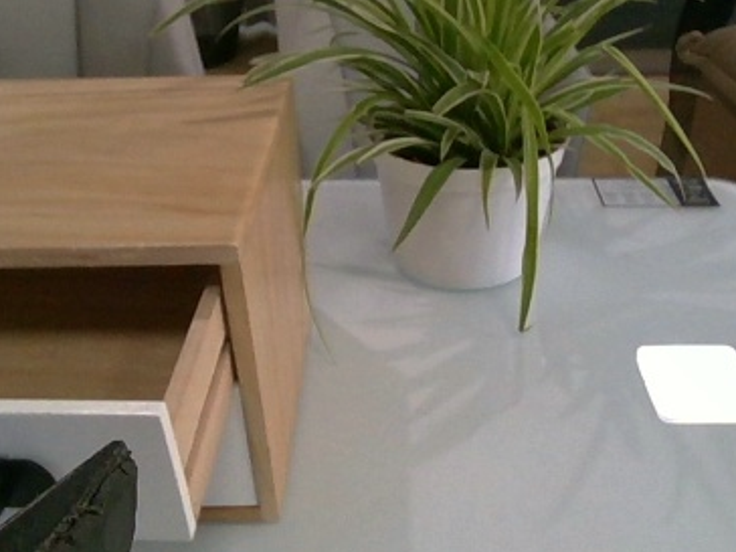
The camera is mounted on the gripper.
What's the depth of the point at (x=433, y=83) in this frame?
Looks like 26.0 inches.
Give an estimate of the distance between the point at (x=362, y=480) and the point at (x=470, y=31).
About 13.6 inches apart.
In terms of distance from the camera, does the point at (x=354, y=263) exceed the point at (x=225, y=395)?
yes
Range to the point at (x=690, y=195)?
The camera is 35.7 inches from the point at (x=690, y=195).
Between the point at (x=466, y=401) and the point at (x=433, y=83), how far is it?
10.2 inches
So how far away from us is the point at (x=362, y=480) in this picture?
I'd estimate 21.9 inches.
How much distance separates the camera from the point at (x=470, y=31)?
The point at (x=470, y=31) sits about 24.4 inches away.
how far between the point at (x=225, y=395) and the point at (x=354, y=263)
About 15.1 inches, straight-line.
